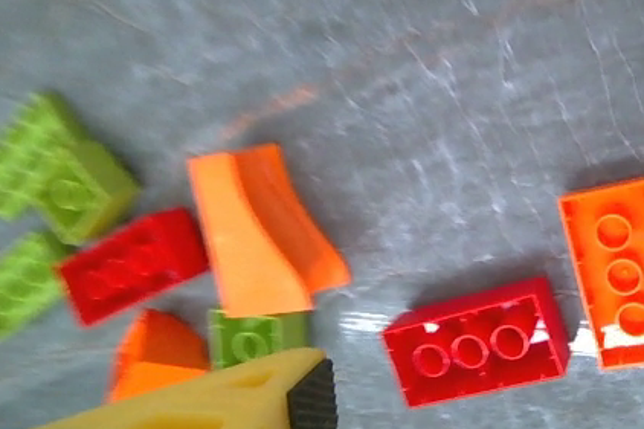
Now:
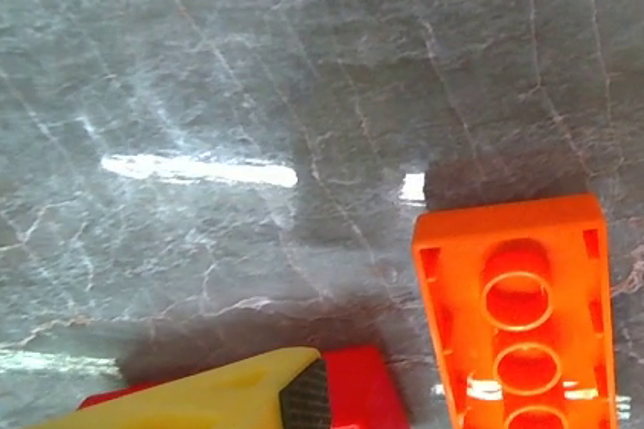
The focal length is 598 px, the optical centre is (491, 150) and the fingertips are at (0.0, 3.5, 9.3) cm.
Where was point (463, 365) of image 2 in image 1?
[590, 278]
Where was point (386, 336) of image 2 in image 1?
[551, 277]
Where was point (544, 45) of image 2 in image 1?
[615, 107]
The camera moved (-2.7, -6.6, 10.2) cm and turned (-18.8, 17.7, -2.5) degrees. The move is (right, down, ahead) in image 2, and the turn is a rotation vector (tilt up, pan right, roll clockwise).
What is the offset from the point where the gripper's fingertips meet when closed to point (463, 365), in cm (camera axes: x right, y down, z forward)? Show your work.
Same point in image 1: (590, 278)
Lens distortion: small
Without the rotation = (590, 278) rotated by (18.8, -17.7, 2.5) degrees = (401, 78)
Shift in y = 78 − 365 = -287 px
Pixels from centre = 78 − 150 = -72 px
Depth = (focal length × move down − pixels from centre × move ahead) / shift = (598 × (-6.6) − (-72) × 10.2) / (-287) = (-3946.8 − (-734.4)) / (-287) = -3212.4 / (-287) = 11.2 cm
Right of the camera = (x − centre x) × depth / focal length = (463 − 491) × 11.2 / 598 = -0.5 cm
Down from the camera = (y − centre y) × depth / focal length = (365 − 150) × 11.2 / 598 = 4.0 cm
Offset = (right, down, depth) − fingertips = (-0.5, 4.0, 11.2) − (0.0, 3.5, 9.3) = (-0.5, 0.5, 1.9) cm
Between the fingers? maybe
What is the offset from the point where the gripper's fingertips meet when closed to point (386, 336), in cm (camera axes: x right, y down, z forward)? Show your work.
Same point in image 1: (551, 277)
Lens distortion: small
Without the rotation = (551, 277) rotated by (18.8, -17.7, 2.5) degrees = (362, 76)
Shift in y = 76 − 336 = -260 px
Pixels from centre = 76 − 150 = -74 px
Depth = (focal length × move down − pixels from centre × move ahead) / shift = (598 × (-6.6) − (-74) × 10.2) / (-260) = (-3946.8 − (-754.8)) / (-260) = -3192 / (-260) = 12.3 cm
Right of the camera = (x − centre x) × depth / focal length = (386 − 491) × 12.3 / 598 = -2.2 cm
Down from the camera = (y − centre y) × depth / focal length = (336 − 150) × 12.3 / 598 = 3.8 cm
Offset = (right, down, depth) − fingertips = (-2.2, 3.8, 12.3) − (0.0, 3.5, 9.3) = (-2.2, 0.3, 3.0) cm
Between the fingers? no
